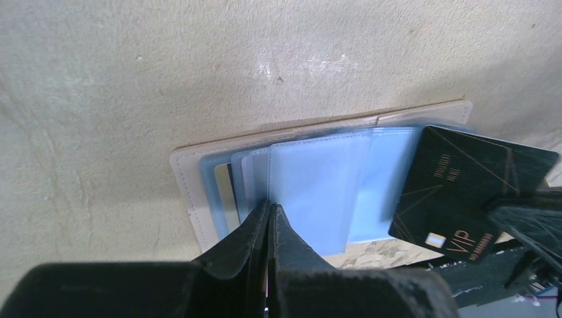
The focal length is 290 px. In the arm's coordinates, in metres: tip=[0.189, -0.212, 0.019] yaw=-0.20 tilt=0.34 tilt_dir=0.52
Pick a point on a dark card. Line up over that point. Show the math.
Dark card: at (471, 168)
Where the gripper would land: (265, 192)
Gap right in the image ~ 0.101 m
Gap up in the image ~ 0.021 m
Image right, in the arm's axes = (cos(yaw), sin(yaw)) = (cos(-0.20), sin(-0.20)) = (0.980, -0.199)
Image up, in the arm's axes = (-sin(yaw), cos(yaw)) = (0.199, 0.980)
Move = gap right * image right + gap up * image up = 0.101 * (0.980, -0.199) + 0.021 * (0.199, 0.980) = (0.103, 0.000) m
Target = tip + move = (0.189, -0.212) + (0.103, 0.000) = (0.292, -0.212) m
Length of the move = sqrt(0.103**2 + 0.000**2) = 0.103 m
Already lined up (within 0.02 m)? 0.103 >= 0.02, so no
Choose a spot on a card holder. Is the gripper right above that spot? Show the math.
Card holder: at (315, 165)
Where the gripper would land: (265, 192)
Gap right in the image ~ 0.026 m
Gap up in the image ~ 0.019 m
Image right, in the arm's axes = (cos(yaw), sin(yaw)) = (cos(-0.20), sin(-0.20)) = (0.980, -0.199)
Image up, in the arm's axes = (-sin(yaw), cos(yaw)) = (0.199, 0.980)
Move = gap right * image right + gap up * image up = 0.026 * (0.980, -0.199) + 0.019 * (0.199, 0.980) = (0.029, 0.013) m
Target = tip + move = (0.189, -0.212) + (0.029, 0.013) = (0.218, -0.199) m
Length of the move = sqrt(0.029**2 + 0.013**2) = 0.032 m
Lined up (within 0.02 m)? 0.032 >= 0.02, so no
